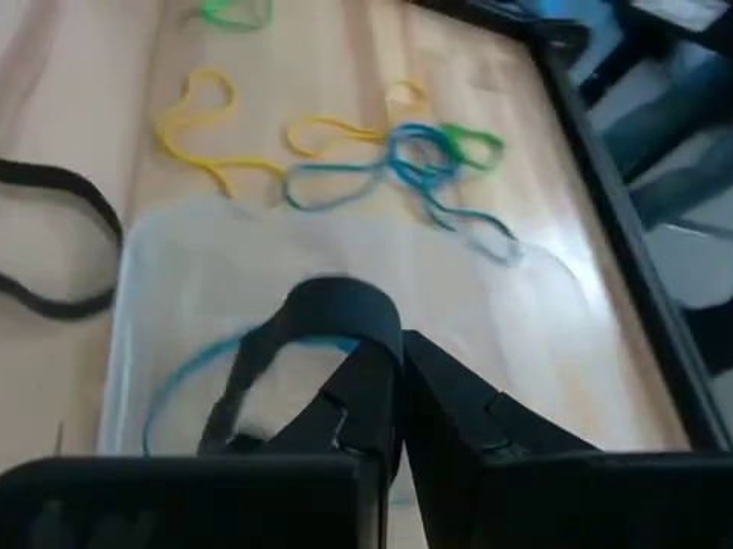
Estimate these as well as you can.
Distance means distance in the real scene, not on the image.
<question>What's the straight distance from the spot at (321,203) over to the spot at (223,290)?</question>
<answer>About 0.087 meters.</answer>
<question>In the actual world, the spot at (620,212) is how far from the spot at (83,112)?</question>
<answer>About 0.387 meters.</answer>
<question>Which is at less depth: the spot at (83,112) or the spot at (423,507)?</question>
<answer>The spot at (423,507).</answer>
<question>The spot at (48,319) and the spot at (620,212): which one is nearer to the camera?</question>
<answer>The spot at (48,319).</answer>
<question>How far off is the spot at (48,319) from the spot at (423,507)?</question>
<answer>About 0.193 meters.</answer>
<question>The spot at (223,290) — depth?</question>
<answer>About 0.250 meters.</answer>
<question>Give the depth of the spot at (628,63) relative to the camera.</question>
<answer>About 1.569 meters.</answer>
